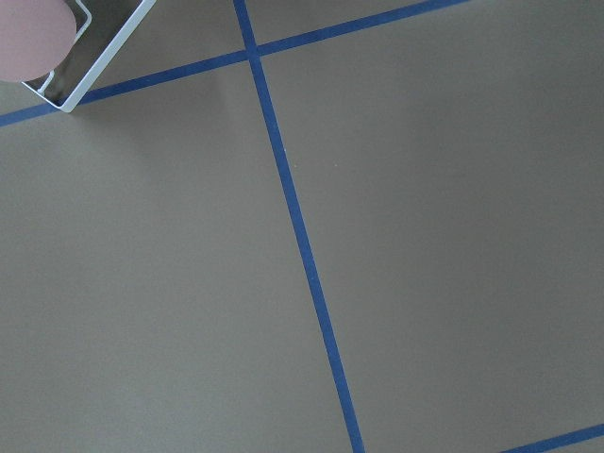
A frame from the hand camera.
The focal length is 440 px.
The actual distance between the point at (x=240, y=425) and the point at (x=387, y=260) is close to 19.4 centimetres.
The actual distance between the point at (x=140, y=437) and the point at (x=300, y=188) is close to 26.0 centimetres.
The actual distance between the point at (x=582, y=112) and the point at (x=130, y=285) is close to 42.8 centimetres.
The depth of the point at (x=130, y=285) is 38.5 centimetres.
